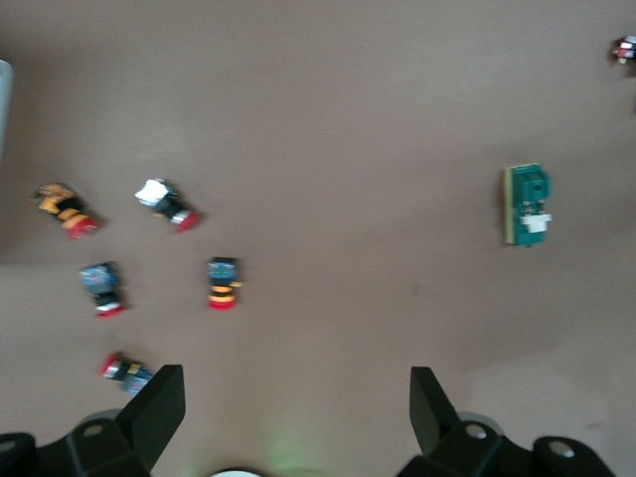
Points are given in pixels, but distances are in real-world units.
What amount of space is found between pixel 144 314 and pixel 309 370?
0.915ft

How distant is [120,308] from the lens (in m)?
0.58

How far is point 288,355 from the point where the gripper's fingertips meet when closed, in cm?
48.8

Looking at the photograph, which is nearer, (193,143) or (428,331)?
(193,143)

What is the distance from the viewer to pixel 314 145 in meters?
0.56

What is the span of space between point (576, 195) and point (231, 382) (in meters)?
0.64

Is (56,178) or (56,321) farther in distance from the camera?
(56,321)

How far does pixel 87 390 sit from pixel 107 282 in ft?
0.67

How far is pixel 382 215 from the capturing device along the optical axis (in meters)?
0.59

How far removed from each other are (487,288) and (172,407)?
0.60 metres

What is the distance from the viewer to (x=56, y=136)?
524 millimetres

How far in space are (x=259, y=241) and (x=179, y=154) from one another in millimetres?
169

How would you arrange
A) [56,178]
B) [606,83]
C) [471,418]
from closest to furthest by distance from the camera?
[56,178]
[606,83]
[471,418]

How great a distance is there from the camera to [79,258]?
1.860 ft

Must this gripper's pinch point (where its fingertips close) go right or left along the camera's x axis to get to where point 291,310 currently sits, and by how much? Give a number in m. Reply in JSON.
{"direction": "left", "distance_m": 0.037}

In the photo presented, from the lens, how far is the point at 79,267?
0.57 m

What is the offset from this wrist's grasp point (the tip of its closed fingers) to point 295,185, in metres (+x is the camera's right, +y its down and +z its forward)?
(-0.027, -0.147, 0.404)

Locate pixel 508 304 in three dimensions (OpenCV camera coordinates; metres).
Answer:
(0.317, 0.104, 0.648)

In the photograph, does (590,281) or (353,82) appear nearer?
(353,82)

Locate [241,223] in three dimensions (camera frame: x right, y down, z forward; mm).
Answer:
(-118, -29, 575)

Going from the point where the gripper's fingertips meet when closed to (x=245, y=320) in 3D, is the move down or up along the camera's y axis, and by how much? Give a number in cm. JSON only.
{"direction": "down", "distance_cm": 6.1}

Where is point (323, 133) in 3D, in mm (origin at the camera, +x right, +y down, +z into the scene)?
(3, -157, 554)

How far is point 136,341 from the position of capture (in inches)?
23.87

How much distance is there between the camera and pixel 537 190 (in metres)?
0.56

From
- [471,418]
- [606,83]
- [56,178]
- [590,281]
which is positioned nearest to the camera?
[56,178]

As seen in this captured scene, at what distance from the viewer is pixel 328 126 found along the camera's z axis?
55.2 centimetres

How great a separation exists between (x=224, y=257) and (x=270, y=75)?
0.890ft
